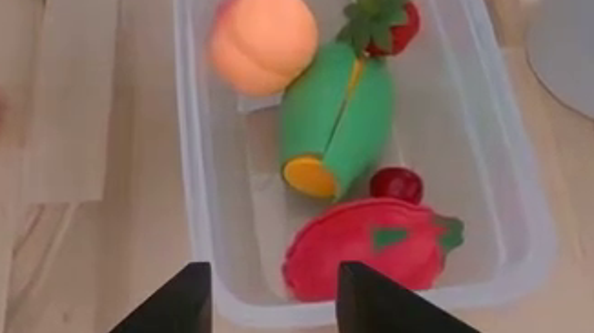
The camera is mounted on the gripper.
Reading across the image the way English is read, which one comes earlier, the small strawberry at pixel 383,15 or the orange-yellow round fruit at pixel 261,50?
Answer: the orange-yellow round fruit
A guess about which side of the small strawberry at pixel 383,15 the orange-yellow round fruit at pixel 261,50 is on turned out correct. Which side was guessed, right or left?
Answer: left
